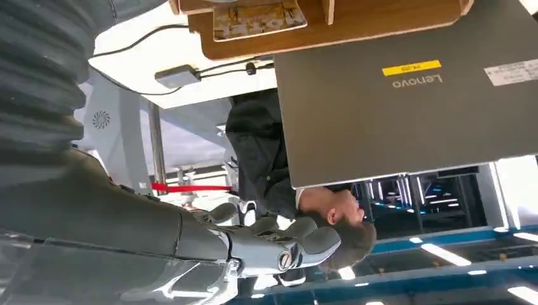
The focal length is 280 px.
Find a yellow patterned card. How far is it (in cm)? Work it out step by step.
Position in the image: (240, 21)
Opposite edges: (214, 24), (304, 16)
Size in the image = √((304 − 214)² + (24 − 16)²) = 90 px
Physical size ≈ 5.3 cm
Distance from the camera = focal length × physical size ÷ size in the image = 280 × 5.3 ÷ 90 = 16.5 cm
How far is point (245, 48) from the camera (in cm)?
19.5
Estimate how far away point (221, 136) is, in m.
4.219
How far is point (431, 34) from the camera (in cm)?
36.5
